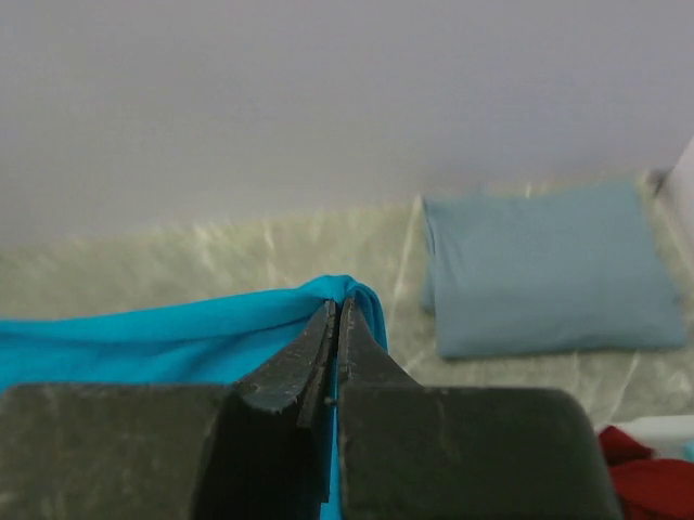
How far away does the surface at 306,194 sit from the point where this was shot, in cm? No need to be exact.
66 cm.

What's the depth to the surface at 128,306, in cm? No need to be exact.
71 cm.

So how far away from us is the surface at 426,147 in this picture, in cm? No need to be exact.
58 cm.

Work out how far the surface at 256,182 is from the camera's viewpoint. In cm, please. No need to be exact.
64 cm.

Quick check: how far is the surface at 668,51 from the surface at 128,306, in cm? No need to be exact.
82 cm.

